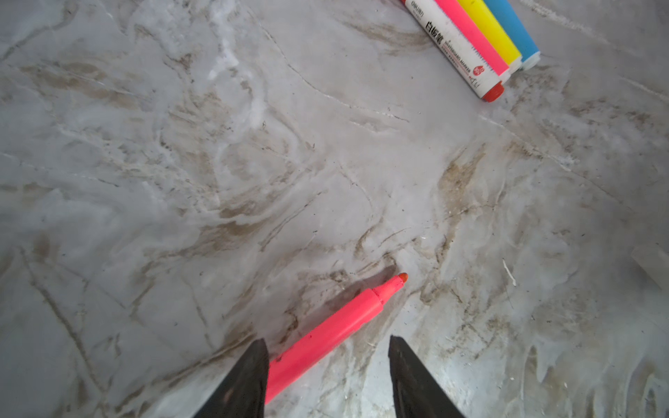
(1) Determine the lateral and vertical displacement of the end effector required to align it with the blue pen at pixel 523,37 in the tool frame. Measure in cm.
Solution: 16.4 centimetres to the right, 12.7 centimetres up
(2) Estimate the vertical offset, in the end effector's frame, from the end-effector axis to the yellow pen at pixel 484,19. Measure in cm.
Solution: 13.9 centimetres up
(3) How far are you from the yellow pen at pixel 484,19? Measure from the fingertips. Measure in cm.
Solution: 26.5 centimetres
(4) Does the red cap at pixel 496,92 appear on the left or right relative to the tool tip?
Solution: right
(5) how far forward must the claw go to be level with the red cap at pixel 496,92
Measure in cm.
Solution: 14.5 centimetres
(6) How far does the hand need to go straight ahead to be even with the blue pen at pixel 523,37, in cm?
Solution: 17.6 centimetres
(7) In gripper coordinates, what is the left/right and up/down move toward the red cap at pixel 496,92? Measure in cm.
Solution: 13.3 centimetres to the right, 8.9 centimetres up
